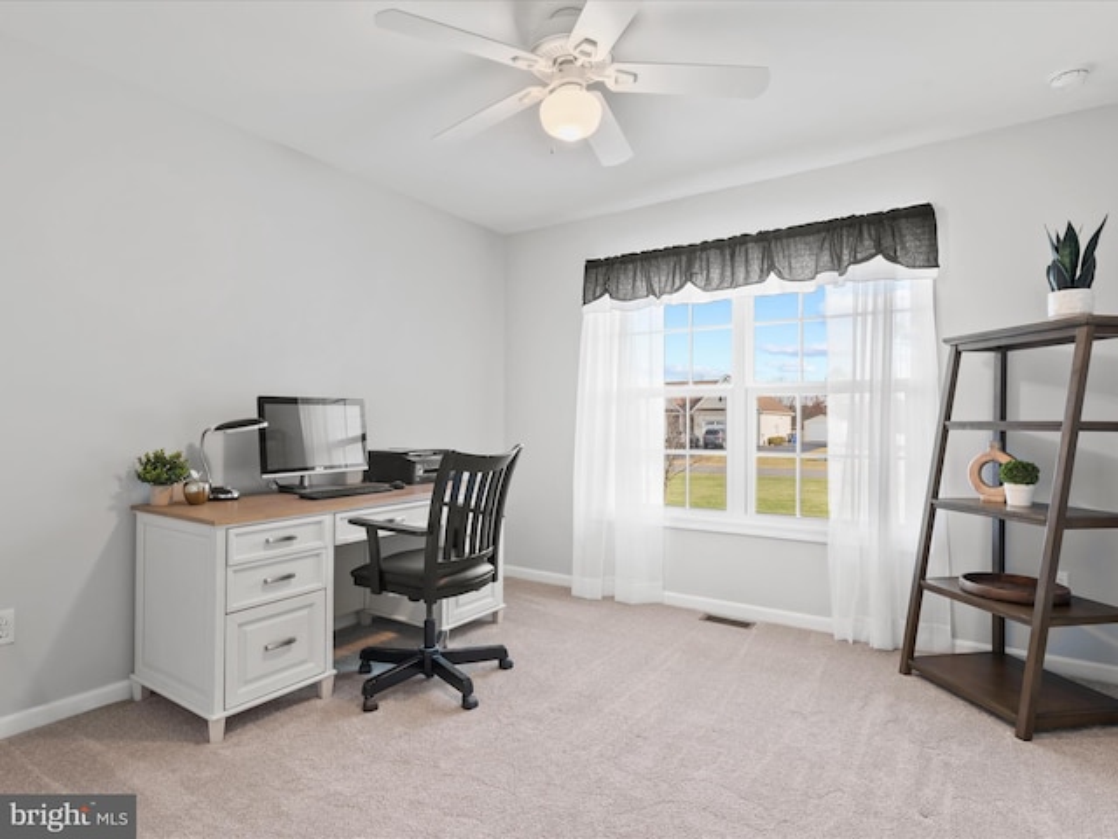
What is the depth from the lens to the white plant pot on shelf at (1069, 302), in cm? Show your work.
Edge pixels: (1046, 306), (1094, 299)
Real size parallel to the image plane ≈ 18.9 cm
Apparent size = √((1094 - 1046)² + (306 - 299)²) = 49 px
Focal length ≈ 600 px
Depth = focal length × real size / apparent size = 600 × 18.9 / 49 = 231.4 cm
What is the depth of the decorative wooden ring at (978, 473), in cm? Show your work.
Edge pixels: (993, 442), (993, 503)
Real size parallel to the image plane ≈ 26.9 cm
Apparent size = 503 - 442 = 61 px
Depth = focal length × real size / apparent size = 600 × 26.9 / 61 = 264.6 cm
